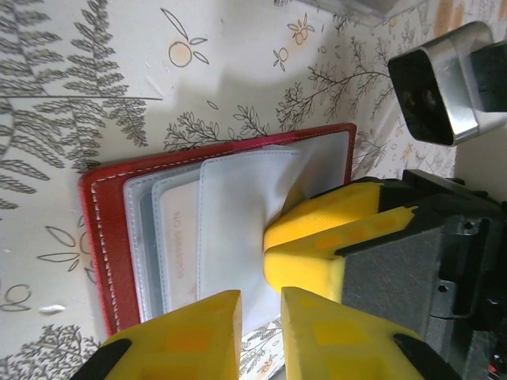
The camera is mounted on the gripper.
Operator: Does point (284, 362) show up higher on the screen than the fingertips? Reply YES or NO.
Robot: NO.
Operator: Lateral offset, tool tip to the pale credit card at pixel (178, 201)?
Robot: Left 3.0 cm.
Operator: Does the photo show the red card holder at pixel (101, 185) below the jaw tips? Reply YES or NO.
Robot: NO.
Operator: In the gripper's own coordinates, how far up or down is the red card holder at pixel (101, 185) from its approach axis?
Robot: Up 3.3 cm.
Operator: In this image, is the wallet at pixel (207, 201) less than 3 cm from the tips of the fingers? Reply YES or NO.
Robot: NO.
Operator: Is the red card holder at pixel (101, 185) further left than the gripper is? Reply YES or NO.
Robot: YES.
